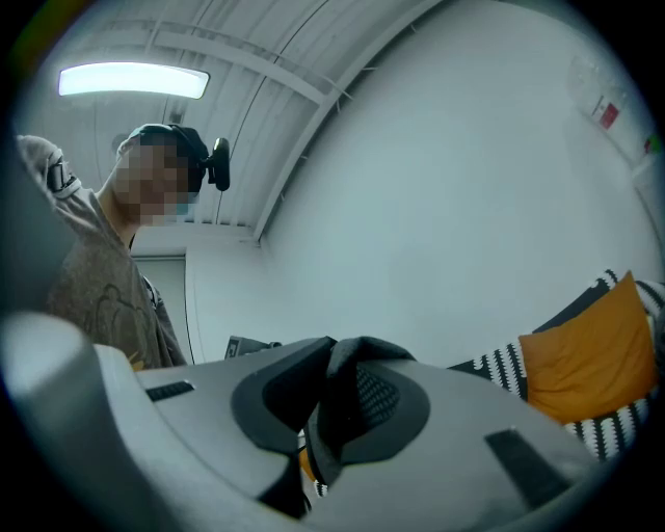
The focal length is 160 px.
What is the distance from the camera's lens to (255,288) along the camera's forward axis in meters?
1.824

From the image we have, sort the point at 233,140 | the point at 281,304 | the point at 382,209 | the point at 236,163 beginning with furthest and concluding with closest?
the point at 281,304
the point at 236,163
the point at 233,140
the point at 382,209

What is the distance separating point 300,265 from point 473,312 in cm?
145.3

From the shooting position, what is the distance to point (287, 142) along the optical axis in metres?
1.396

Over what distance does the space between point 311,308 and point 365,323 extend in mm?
622

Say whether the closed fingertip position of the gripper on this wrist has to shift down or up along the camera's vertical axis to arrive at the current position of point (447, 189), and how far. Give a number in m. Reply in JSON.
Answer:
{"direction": "up", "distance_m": 0.440}

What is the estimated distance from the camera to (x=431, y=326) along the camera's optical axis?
74.1 cm

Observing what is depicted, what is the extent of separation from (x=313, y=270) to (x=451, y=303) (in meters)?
1.127

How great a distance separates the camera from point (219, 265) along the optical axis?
1.700m

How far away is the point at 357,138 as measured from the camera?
3.462 feet

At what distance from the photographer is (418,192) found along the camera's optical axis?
0.783m

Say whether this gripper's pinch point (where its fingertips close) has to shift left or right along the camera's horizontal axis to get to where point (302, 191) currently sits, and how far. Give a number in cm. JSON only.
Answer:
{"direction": "left", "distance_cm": 31.8}

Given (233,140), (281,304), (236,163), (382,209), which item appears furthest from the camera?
(281,304)

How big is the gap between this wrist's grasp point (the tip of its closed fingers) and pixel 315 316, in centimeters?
143.2

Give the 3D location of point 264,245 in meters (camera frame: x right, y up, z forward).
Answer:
(-1.011, 0.261, 2.187)

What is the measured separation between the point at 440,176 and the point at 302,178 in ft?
4.468

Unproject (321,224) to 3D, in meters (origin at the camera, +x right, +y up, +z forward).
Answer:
(-0.103, 0.345, 1.372)

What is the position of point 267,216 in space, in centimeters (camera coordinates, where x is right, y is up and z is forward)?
(-86.9, 62.2, 194.2)

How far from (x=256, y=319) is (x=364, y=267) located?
54.00 inches

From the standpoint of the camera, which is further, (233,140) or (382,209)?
(233,140)

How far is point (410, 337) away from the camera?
823 mm

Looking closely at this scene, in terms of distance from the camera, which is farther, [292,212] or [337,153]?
[292,212]

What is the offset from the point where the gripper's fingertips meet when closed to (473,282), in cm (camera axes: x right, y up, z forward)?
(68.0, -3.7, 49.5)

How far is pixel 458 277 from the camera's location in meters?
0.653

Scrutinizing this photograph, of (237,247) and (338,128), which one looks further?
(237,247)

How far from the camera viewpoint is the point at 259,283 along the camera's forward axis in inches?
74.80

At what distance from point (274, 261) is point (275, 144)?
1399 mm
